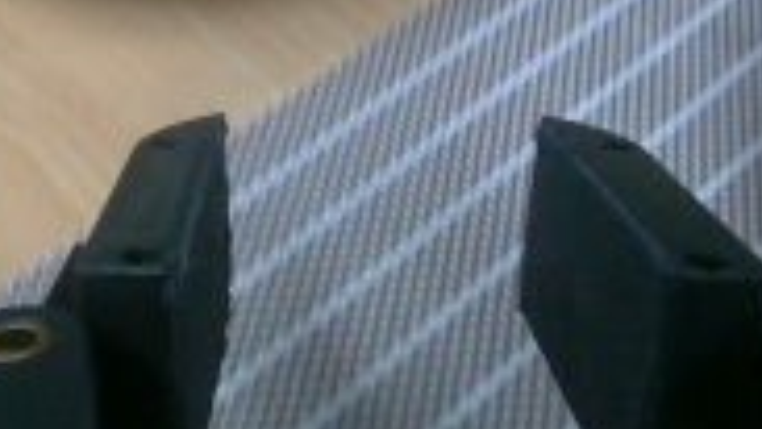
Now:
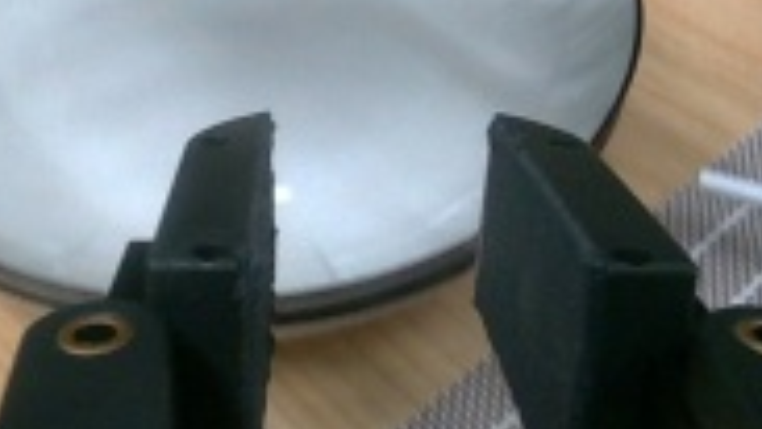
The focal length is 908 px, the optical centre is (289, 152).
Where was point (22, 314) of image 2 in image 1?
out of view
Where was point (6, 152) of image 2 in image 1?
out of view
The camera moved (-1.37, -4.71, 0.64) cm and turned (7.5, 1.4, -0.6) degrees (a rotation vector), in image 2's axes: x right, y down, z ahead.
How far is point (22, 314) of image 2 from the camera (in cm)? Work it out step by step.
Same point in image 1: out of view, so can't triangulate
Estimated depth ≈ 18.8 cm
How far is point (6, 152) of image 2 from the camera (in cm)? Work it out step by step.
Same point in image 1: out of view, so can't triangulate
Estimated depth ≈ 20.5 cm
